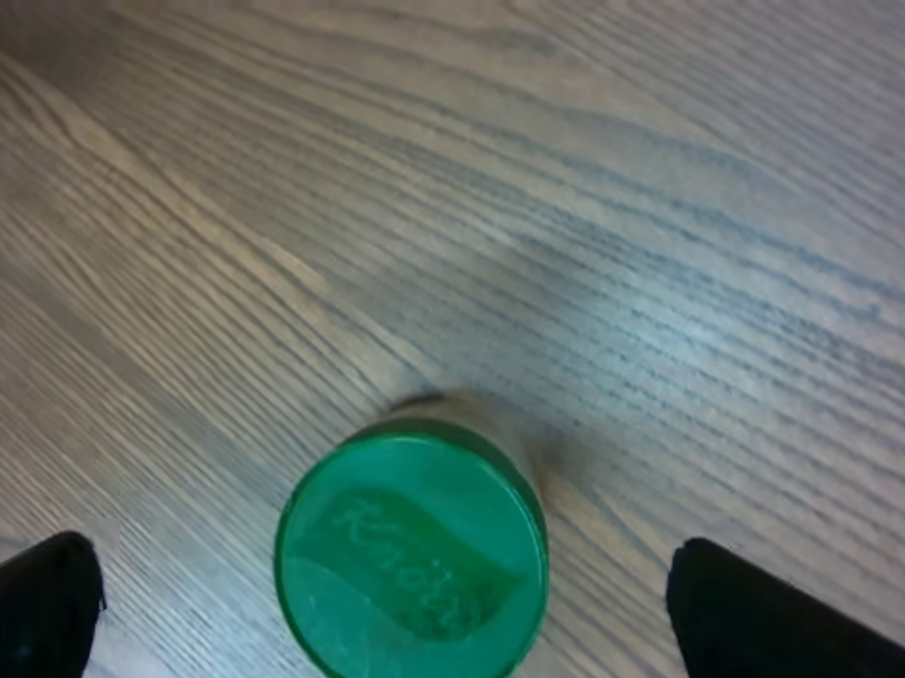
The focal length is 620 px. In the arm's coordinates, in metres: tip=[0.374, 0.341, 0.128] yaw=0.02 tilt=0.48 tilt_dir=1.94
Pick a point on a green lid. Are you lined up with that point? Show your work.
Green lid: at (414, 532)
Going straight down, the gripper lands at: (425, 496)
Offset right in the picture: about -0.002 m
Offset up in the picture: about -0.008 m
Picture right, in the arm's axes = (cos(yaw), sin(yaw)) = (cos(0.02), sin(0.02)) = (1.000, 0.020)
Picture up, in the arm's axes = (-sin(yaw), cos(yaw)) = (-0.020, 1.000)
Move = offset right * picture right + offset up * picture up = -0.002 * (1.000, 0.020) + (-0.008) * (-0.020, 1.000) = (-0.002, -0.008) m
New position = tip + move = (0.374, 0.341) + (-0.002, -0.008) = (0.372, 0.333) m
Distance to move = sqrt((-0.002)^2 + (-0.008)^2) = 0.008 m
Lined up (within 0.02 m)? 0.008 < 0.02, so yes
